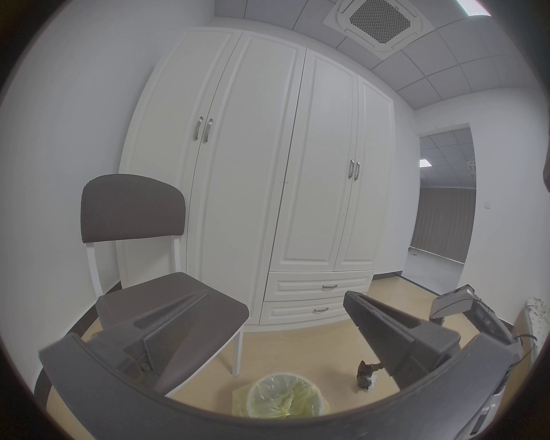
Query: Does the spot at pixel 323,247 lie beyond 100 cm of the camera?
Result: No
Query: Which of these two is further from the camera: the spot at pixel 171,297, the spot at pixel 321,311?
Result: spot at pixel 321,311
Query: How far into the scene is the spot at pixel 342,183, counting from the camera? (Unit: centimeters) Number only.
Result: 75.8
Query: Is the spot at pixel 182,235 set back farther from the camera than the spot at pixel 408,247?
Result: No
